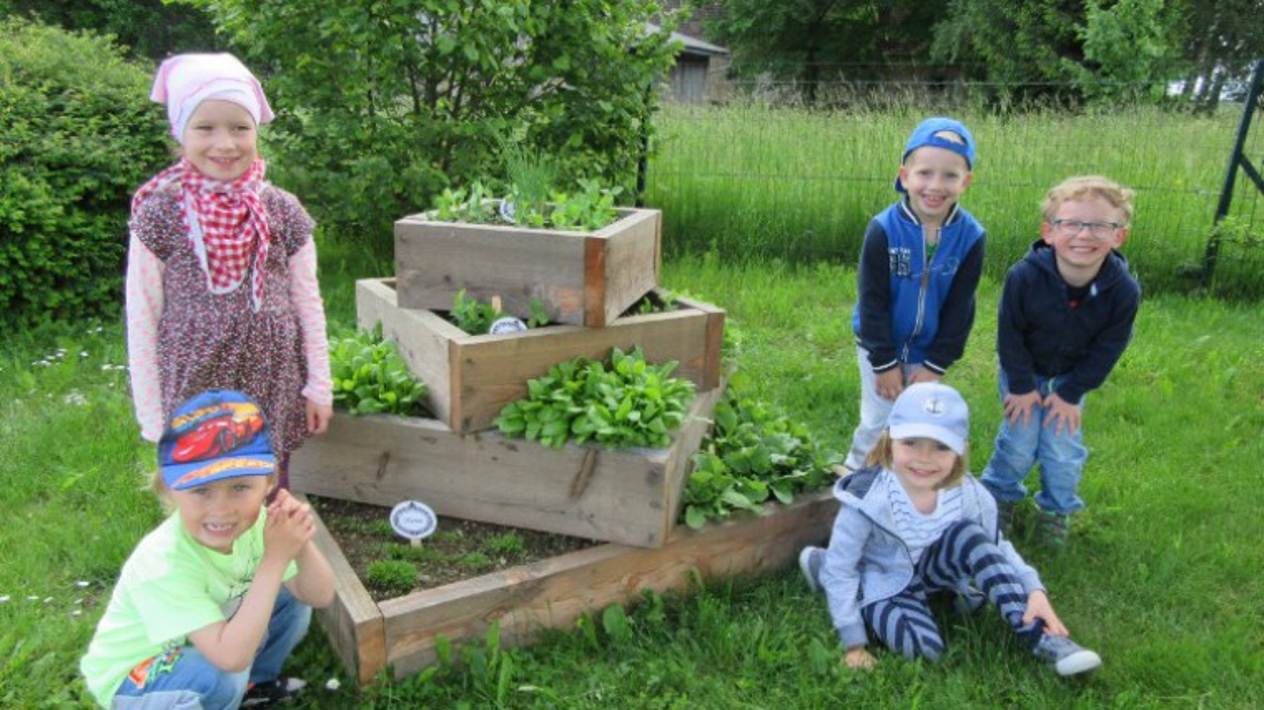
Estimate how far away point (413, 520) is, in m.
2.922
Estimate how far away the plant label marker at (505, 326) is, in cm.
309.8
